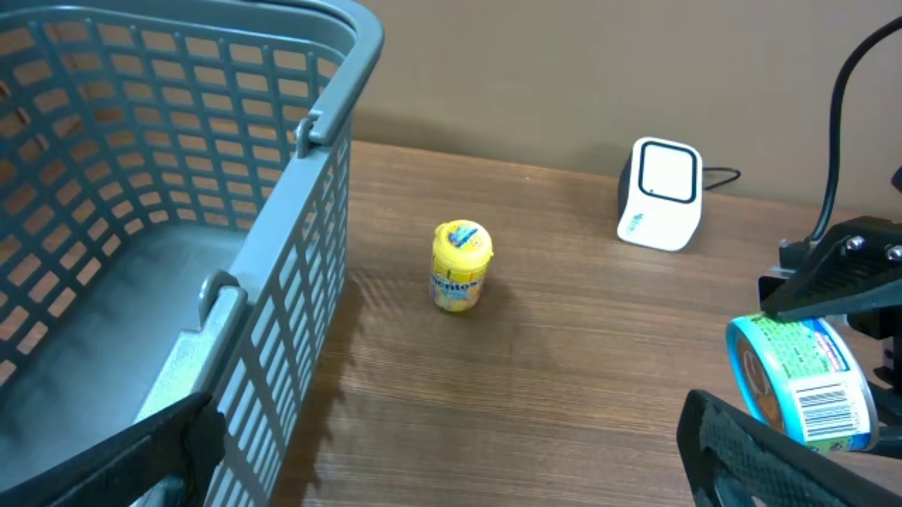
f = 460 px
The straight-line distance between the gripper tips and the can at [797, 371] is 0.202 metres.
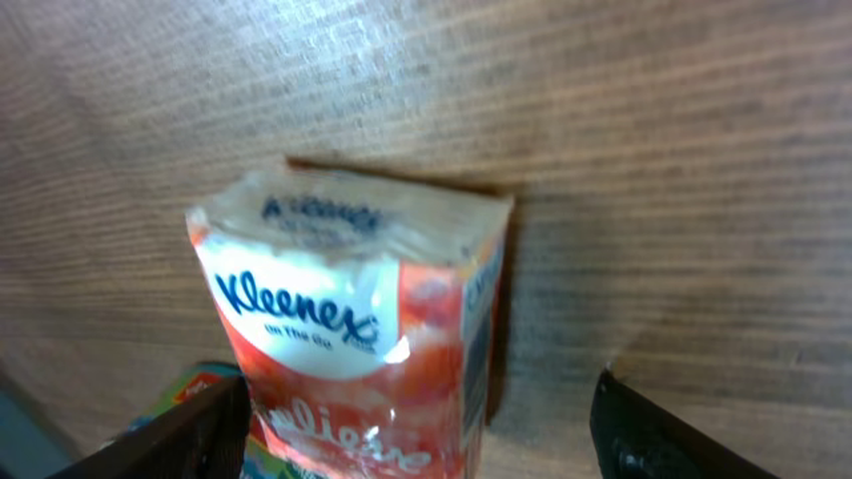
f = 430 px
The straight-line distance between the gripper tips and the packet at [350, 258] is 0.046 metres.
